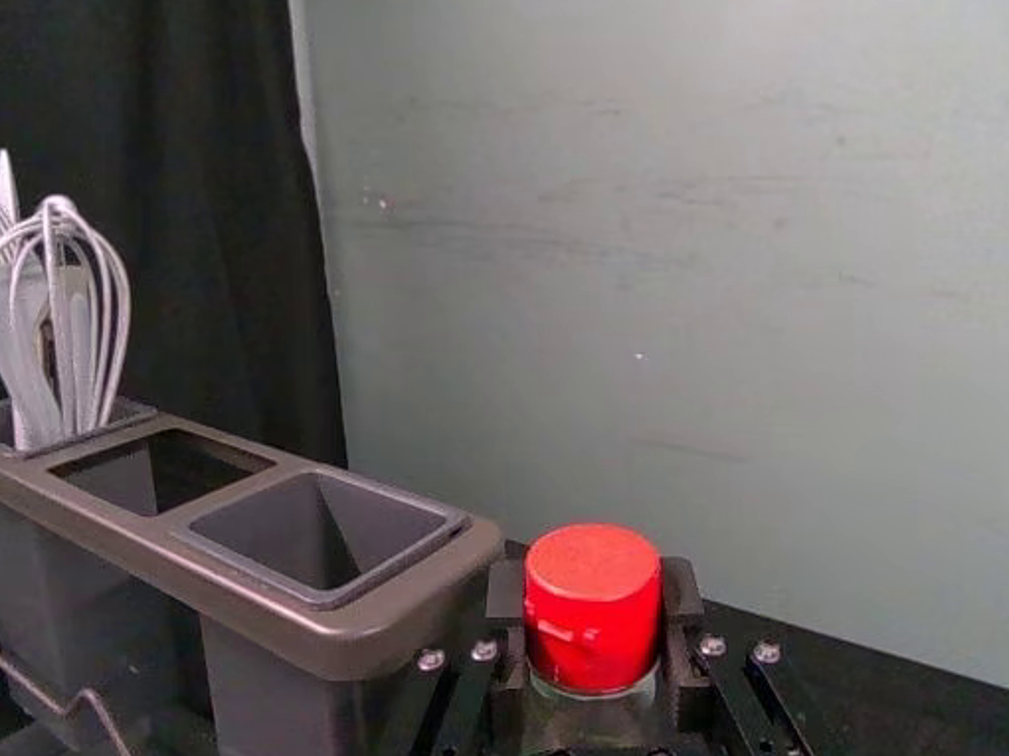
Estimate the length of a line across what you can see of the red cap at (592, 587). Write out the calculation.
True size ~ 2.9 cm
Opposite edges: (592, 525), (592, 691)
Size in the image = 691 - 525 = 166 px
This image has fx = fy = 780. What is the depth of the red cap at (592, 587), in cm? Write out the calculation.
Depth = focal length * true size / size in the image = 780 * 2.9 / 166 = 13.6 cm
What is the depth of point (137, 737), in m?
0.31
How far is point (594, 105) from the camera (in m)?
0.72
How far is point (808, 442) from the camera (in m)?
0.69
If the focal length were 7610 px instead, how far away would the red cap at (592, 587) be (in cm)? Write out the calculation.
Depth = focal length * true size / size in the image = 7610 * 2.9 / 166 = 132.9 cm
